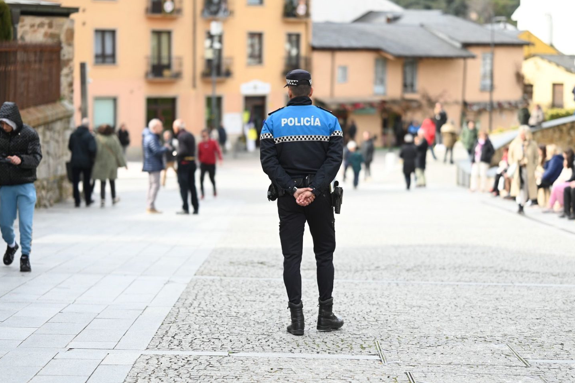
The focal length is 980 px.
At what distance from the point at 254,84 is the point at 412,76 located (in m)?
11.0

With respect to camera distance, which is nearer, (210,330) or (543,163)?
(210,330)

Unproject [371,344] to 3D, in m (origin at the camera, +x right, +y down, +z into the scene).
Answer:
(0.58, 1.06, 6.76)

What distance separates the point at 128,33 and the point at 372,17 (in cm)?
2621

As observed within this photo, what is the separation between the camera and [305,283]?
963cm

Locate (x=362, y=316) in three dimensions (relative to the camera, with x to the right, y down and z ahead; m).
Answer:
(0.61, 1.01, 7.85)

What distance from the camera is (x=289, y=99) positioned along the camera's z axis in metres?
7.26

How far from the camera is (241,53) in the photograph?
5051cm

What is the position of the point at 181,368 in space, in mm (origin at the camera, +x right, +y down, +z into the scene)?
(-648, 1088, 5995)

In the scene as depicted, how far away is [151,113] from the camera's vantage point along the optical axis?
48.6 meters

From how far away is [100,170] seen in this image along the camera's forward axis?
761 inches

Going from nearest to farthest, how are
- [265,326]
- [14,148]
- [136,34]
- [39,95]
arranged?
[265,326], [14,148], [39,95], [136,34]

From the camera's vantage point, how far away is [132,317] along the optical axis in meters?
7.62

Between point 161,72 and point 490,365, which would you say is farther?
point 161,72

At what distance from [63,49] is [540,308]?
14.2m

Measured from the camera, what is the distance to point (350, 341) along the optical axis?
6.86m

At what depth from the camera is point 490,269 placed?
11.0 meters

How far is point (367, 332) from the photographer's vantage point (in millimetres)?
7165

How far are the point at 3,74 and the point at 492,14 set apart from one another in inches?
1751

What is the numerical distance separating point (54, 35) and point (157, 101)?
29085mm

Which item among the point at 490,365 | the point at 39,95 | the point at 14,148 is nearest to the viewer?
the point at 490,365

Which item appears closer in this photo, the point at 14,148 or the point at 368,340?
the point at 368,340

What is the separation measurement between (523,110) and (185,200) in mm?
15652
